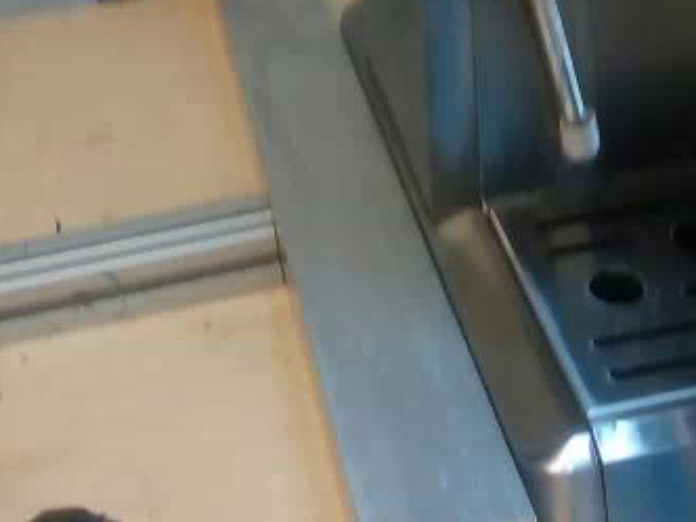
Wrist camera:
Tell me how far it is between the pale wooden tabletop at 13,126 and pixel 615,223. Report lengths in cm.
32.4 centimetres
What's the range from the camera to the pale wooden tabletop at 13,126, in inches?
25.1 inches.
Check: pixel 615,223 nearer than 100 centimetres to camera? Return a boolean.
true
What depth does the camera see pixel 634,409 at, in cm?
I'd say 37.8 centimetres.
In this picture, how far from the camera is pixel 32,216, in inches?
Roughly 22.7 inches from the viewpoint.
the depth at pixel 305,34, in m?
0.593 metres from the camera.
